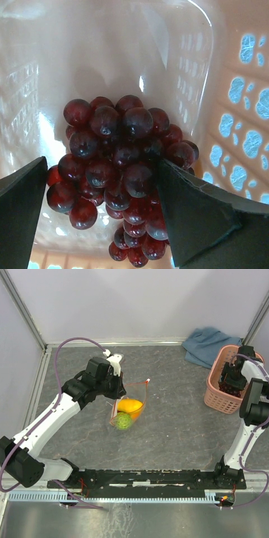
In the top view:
To be in line with the grapes @ column 117, row 162, the fingertips should slide 10 mm to the right.
The range from the camera to the grapes @ column 117, row 162 is 124 mm.
